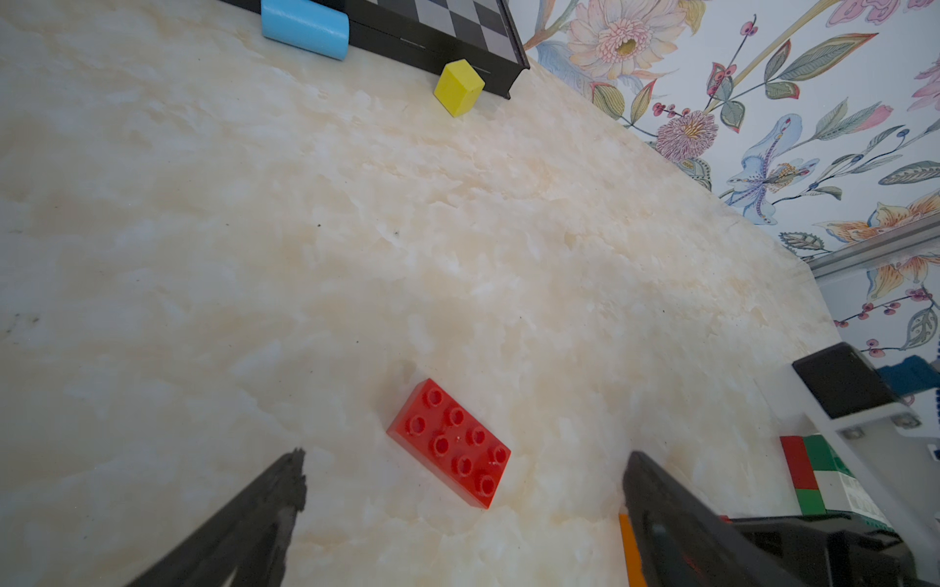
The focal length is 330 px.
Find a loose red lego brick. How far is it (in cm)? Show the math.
Location: (450, 442)
Opposite edges: (405, 403), (498, 483)
Apparent size = sqrt((498 - 405)^2 + (483 - 403)^2) = 123 px
Physical size ≈ 6.4 cm
Distance = focal length * physical size / apparent size = 330 * 6.4 / 123 = 17.2 cm
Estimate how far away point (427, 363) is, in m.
0.207
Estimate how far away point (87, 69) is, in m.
0.179
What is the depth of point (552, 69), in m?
0.472
